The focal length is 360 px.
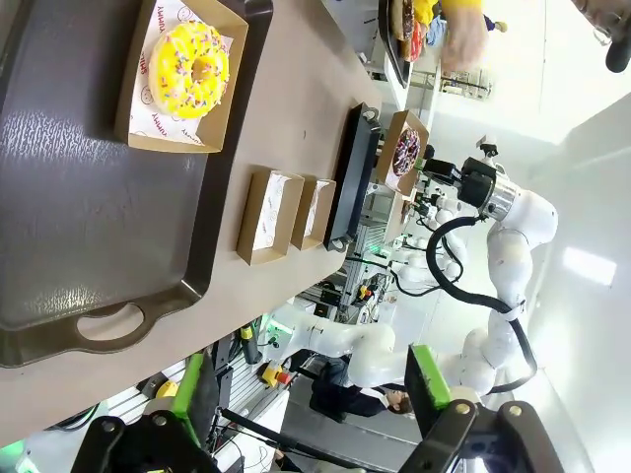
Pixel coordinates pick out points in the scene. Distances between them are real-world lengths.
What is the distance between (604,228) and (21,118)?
3.436 metres

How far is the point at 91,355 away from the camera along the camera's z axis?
29.4 cm

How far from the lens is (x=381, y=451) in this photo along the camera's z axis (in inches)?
128.85

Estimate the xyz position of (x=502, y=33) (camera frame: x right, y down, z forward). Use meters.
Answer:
(2.269, -2.513, 3.381)

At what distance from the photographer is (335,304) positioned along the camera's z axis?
279.7 cm

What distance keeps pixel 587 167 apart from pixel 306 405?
391.3 cm

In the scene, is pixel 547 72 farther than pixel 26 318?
Yes

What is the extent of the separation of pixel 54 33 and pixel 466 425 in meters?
0.313

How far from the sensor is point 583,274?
99.64 inches

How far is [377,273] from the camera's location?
2860 millimetres

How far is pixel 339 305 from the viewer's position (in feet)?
9.171

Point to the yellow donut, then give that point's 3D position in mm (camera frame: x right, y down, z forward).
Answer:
(193, 69), at (-111, -159, 290)

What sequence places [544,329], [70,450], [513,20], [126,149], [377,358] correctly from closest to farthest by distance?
1. [126,149]
2. [70,450]
3. [377,358]
4. [544,329]
5. [513,20]

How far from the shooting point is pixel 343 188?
0.926 metres

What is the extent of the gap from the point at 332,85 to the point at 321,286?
2.294 meters

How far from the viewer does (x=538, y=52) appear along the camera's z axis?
323.3cm

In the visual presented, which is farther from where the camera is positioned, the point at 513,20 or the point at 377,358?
the point at 513,20

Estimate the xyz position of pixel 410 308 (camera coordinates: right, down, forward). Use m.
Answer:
(0.965, 0.679, 3.470)
